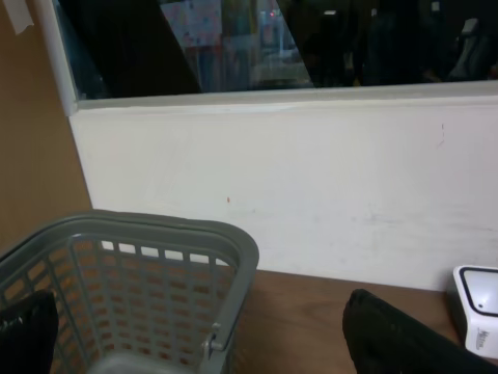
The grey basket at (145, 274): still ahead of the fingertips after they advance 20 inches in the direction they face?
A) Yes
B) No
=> B)
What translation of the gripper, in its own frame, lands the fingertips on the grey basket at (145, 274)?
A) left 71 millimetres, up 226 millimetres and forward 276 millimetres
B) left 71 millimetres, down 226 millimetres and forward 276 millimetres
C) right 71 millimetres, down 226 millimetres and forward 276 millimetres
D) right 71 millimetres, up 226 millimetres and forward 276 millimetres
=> B)
